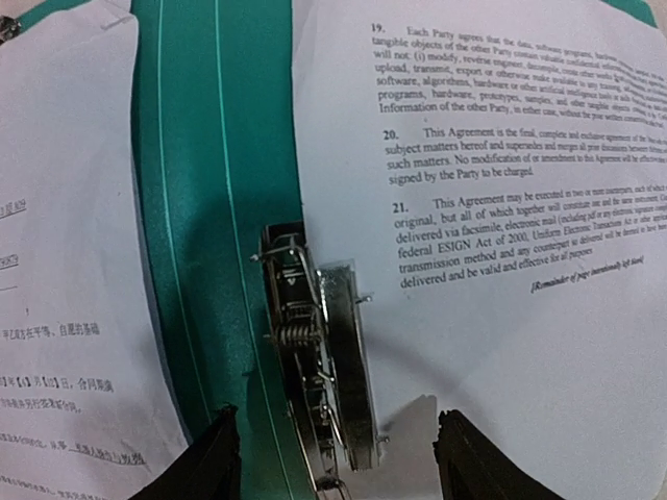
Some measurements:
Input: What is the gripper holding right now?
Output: Nothing, it looks empty.
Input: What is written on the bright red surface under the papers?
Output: The surface under the papers is green, not red, and no writing can be seen on it.
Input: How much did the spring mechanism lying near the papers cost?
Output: Can't tell from the photo.
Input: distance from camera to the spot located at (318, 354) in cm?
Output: 9.7 cm
